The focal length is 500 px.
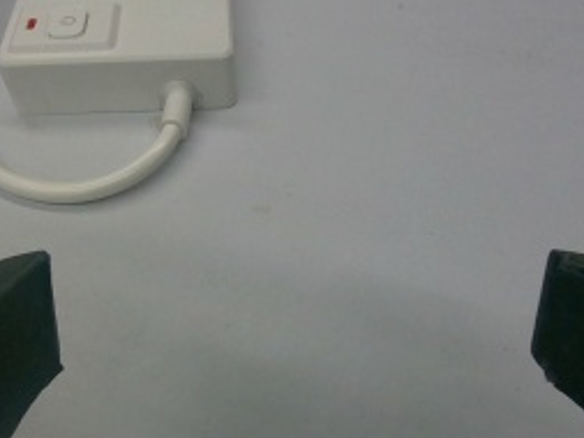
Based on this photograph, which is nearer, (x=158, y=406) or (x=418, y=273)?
(x=158, y=406)

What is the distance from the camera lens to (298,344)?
0.475 feet

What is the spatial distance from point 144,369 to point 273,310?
0.135ft

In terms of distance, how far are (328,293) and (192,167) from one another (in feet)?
0.222

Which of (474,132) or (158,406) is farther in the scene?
(474,132)

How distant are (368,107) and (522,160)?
0.061 metres

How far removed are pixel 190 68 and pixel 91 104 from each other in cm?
4.2

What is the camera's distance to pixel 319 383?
0.139 metres

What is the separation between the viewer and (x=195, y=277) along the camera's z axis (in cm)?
15.4

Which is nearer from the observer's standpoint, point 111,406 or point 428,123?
point 111,406

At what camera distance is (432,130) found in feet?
0.660

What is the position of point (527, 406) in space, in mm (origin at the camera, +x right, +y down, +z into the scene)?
(64, 52, 141)

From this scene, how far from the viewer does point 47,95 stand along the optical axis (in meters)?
0.183

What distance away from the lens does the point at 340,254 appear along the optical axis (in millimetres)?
164

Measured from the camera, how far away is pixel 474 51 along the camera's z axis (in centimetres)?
23.2

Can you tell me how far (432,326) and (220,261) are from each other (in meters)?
0.067

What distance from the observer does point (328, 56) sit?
0.731 feet

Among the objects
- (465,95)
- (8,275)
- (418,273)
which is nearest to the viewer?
(8,275)

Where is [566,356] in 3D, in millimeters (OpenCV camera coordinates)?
(46, 23, 87)

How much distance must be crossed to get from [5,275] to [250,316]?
8.3 cm

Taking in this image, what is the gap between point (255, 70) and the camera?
0.214 m

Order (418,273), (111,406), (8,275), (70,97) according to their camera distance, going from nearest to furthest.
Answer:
(8,275)
(111,406)
(418,273)
(70,97)

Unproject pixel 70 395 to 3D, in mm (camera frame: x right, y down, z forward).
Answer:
(-60, 48, 129)
